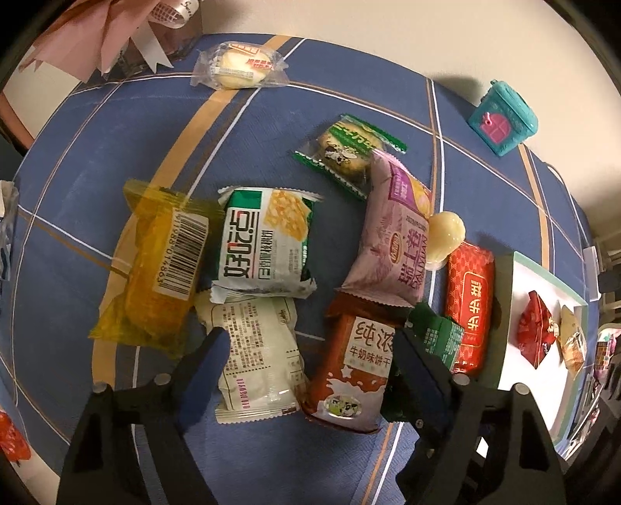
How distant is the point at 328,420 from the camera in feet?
0.342

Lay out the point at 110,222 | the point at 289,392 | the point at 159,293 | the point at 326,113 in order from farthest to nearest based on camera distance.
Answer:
1. the point at 326,113
2. the point at 110,222
3. the point at 289,392
4. the point at 159,293

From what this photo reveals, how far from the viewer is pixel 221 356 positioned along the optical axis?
3.71 inches

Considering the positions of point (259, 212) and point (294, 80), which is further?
point (294, 80)

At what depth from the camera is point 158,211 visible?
0.109 meters

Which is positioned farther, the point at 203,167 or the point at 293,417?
the point at 203,167

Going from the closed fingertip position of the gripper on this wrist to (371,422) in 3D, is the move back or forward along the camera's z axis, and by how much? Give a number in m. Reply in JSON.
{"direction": "back", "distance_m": 0.023}

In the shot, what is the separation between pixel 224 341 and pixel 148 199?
3.56 inches

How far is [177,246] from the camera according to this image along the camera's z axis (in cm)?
11.1

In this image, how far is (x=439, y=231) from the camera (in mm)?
147

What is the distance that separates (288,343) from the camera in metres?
0.132

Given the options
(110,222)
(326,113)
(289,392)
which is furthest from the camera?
(326,113)

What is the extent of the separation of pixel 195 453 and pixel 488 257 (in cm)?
29.3

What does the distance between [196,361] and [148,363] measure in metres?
0.092

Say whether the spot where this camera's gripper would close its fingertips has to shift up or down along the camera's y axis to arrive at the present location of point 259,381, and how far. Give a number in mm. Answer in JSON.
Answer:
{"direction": "down", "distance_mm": 30}

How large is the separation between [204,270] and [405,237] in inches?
5.02

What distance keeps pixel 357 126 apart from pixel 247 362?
0.619 ft

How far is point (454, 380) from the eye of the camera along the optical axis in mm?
68

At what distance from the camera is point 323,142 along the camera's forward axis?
163 mm

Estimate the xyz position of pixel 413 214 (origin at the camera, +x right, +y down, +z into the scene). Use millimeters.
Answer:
(66, -33, 139)

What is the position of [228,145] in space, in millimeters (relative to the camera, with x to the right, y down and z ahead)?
(-67, -100, 171)

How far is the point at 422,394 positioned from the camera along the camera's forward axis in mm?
74

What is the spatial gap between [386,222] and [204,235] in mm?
106

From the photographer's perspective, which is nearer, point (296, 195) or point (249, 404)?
point (249, 404)

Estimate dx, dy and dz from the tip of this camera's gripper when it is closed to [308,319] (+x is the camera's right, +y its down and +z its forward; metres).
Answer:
(0.000, -0.001, 0.020)

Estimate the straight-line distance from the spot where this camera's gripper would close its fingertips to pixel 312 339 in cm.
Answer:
2.1

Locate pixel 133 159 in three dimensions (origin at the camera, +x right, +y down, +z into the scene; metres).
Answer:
(-0.162, -0.098, 0.158)
